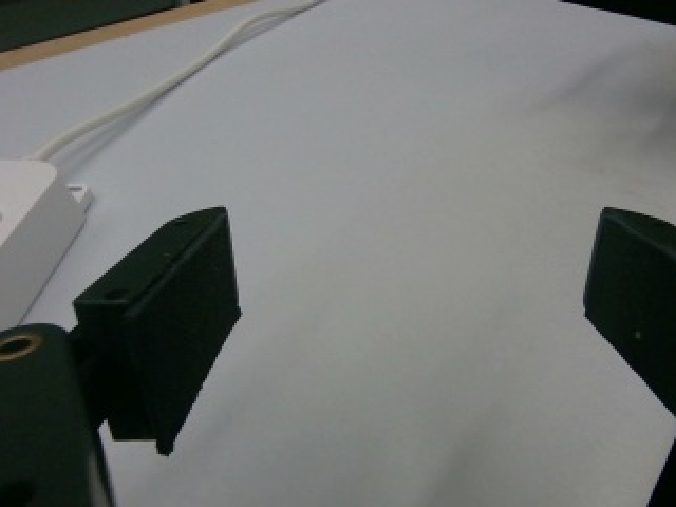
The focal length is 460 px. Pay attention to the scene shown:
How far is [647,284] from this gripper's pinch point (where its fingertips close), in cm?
4.8

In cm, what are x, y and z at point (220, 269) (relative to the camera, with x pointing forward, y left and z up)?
(10.0, 2.5, -0.3)

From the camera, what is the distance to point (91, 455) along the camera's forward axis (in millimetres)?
53

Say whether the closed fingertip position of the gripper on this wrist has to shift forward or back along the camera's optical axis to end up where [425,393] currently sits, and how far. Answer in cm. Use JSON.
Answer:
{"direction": "forward", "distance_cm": 6.7}

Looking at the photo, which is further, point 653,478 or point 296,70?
point 296,70

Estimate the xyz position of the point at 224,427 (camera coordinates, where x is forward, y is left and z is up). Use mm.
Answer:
(173, 41, -64)

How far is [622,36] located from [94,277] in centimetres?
49.6

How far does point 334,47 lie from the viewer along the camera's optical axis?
1.365 feet

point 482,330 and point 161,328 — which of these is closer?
point 161,328

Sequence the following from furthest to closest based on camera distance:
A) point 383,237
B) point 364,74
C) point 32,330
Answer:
point 364,74
point 383,237
point 32,330

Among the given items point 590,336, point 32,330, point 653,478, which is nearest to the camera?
point 32,330

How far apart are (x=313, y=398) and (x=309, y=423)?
1.0 centimetres

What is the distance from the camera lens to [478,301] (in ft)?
0.69

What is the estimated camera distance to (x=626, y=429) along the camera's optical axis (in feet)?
0.53

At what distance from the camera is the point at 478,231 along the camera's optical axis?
24.1 cm

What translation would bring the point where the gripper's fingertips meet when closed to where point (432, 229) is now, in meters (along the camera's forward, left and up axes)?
(0.134, -0.031, 0.015)

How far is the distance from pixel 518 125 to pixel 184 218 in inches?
11.02

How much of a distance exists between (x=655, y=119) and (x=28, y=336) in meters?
0.39

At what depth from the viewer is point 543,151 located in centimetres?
29.4

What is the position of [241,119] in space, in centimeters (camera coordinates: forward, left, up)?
(32.9, 6.7, 9.4)

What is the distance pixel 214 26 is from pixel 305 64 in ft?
0.41

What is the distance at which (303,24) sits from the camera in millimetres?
459

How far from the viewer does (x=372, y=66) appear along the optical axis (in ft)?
1.27

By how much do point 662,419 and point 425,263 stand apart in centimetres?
11.8

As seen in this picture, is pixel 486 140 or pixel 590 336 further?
pixel 486 140

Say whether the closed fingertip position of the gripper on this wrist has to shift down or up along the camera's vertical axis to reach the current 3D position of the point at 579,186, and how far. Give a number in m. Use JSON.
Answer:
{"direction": "up", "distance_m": 0.042}

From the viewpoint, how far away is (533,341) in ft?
0.63
